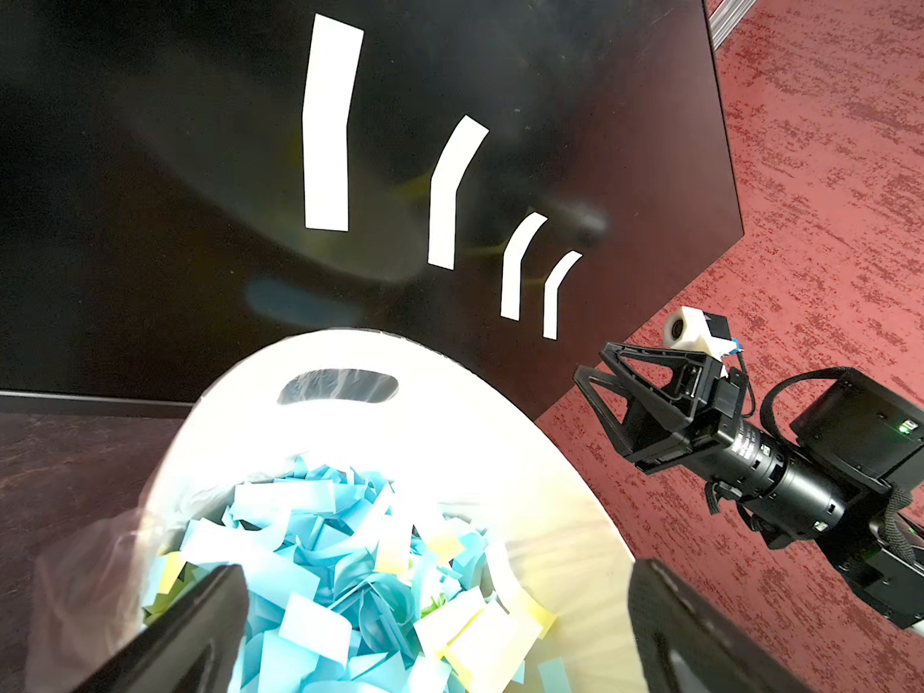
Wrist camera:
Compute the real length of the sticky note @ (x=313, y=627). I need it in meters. 0.034
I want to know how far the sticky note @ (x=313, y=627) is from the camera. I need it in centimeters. 18.4
